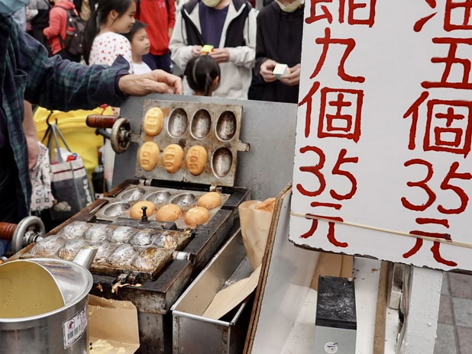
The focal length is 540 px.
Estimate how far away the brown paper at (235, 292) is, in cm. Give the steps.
Edges: (203, 316), (259, 276)
Actual size ≈ 19.1 cm
Size in the image = √((259 - 203)² + (316 - 276)²) = 69 px
Depth = focal length · actual size / size in the image = 540 · 19.1 / 69 = 149.5 cm
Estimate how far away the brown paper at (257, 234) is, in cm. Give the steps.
Edges: (265, 199), (253, 270)
Actual size ≈ 23.0 cm
Size in the image = √((265 - 253)² + (270 - 199)²) = 72 px
Depth = focal length · actual size / size in the image = 540 · 23.0 / 72 = 172.5 cm
